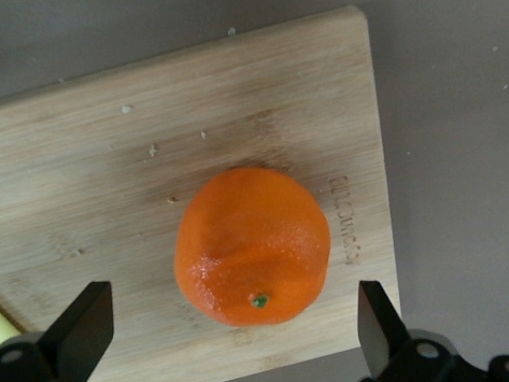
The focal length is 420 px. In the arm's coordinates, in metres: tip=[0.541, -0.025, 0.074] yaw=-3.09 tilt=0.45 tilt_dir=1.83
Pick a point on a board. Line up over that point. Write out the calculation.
Board: at (55, 189)
Spot straight below the gripper: (235, 271)
Error right in the picture ≈ -0.088 m
Error up in the picture ≈ 0.009 m
Picture right, in the arm's axes = (cos(yaw), sin(yaw)) = (cos(-3.09), sin(-3.09)) = (-0.999, -0.052)
Picture up, in the arm's axes = (-sin(yaw), cos(yaw)) = (0.052, -0.999)
Move = error right × picture right + error up × picture up = -0.088 × (-0.999, -0.052) + 0.009 × (0.052, -0.999) = (0.088, -0.004) m
Target = tip + move = (0.541, -0.025) + (0.088, -0.004) = (0.629, -0.029) m
Length of the move = √(0.088² + (-0.004)²) = 0.088 m
Lined up before moving (within 0.02 m)? 0.088 ≥ 0.02, so no
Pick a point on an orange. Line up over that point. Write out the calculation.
Orange: at (253, 246)
Spot straight below the gripper: (235, 271)
Error right in the picture ≈ 0.008 m
Error up in the picture ≈ 0.009 m
Picture right, in the arm's axes = (cos(yaw), sin(yaw)) = (cos(-3.09), sin(-3.09)) = (-0.999, -0.052)
Picture up, in the arm's axes = (-sin(yaw), cos(yaw)) = (0.052, -0.999)
Move = error right × picture right + error up × picture up = 0.008 × (-0.999, -0.052) + 0.009 × (0.052, -0.999) = (-0.008, -0.009) m
Target = tip + move = (0.541, -0.025) + (-0.008, -0.009) = (0.533, -0.034) m
Length of the move = √((-0.008)² + (-0.009)²) = 0.012 m
Lined up before moving (within 0.02 m)? 0.012 < 0.02, so yes
